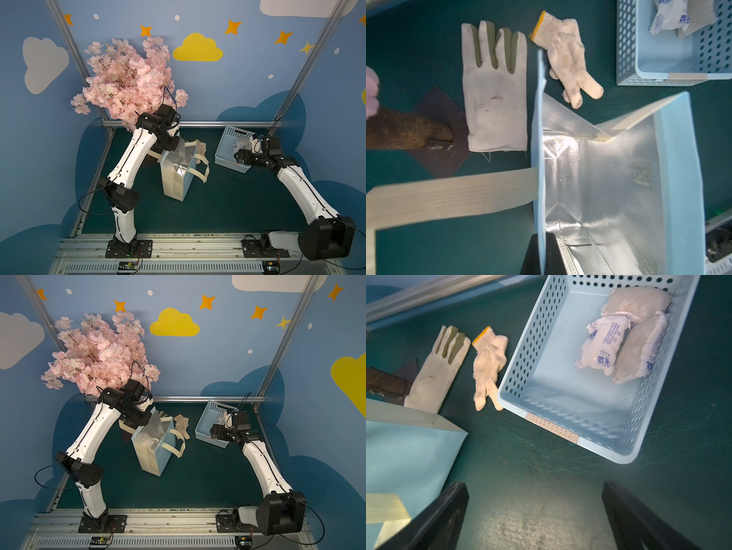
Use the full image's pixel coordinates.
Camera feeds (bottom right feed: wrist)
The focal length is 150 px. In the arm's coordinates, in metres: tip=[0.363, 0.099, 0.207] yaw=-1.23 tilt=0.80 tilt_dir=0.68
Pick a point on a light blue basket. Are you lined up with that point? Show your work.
Light blue basket: pixel (526, 353)
Going straight down, the gripper lands at: (568, 465)
Gap right in the image ≈ -0.062 m
Gap up in the image ≈ 0.192 m
Image right, in the arm's axes = (cos(yaw), sin(yaw)) = (cos(-1.23), sin(-1.23)) = (0.334, -0.942)
Image up, in the arm's axes = (-sin(yaw), cos(yaw)) = (0.942, 0.334)
Move = gap right · image right + gap up · image up = -0.062 · (0.334, -0.942) + 0.192 · (0.942, 0.334) = (0.160, 0.123) m
Goal = tip + move = (0.363, 0.099) + (0.160, 0.123) = (0.523, 0.222) m
Distance to move = √(0.160² + 0.123²) = 0.202 m
Lined up (within 0.02 m)? 0.202 ≥ 0.02, so no
